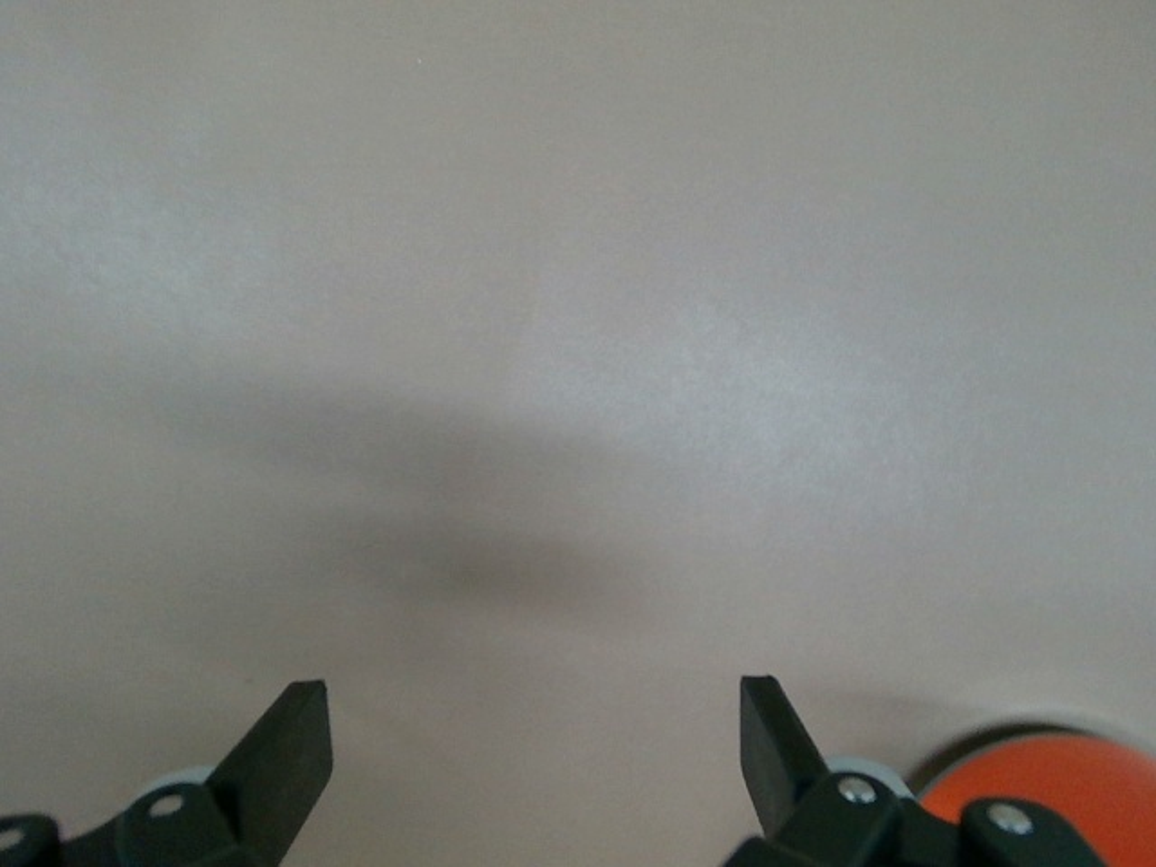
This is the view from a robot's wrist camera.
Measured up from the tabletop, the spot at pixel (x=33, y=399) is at 0.0 cm.
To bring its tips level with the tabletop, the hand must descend 20.2 cm.
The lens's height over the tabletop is 36.4 cm.
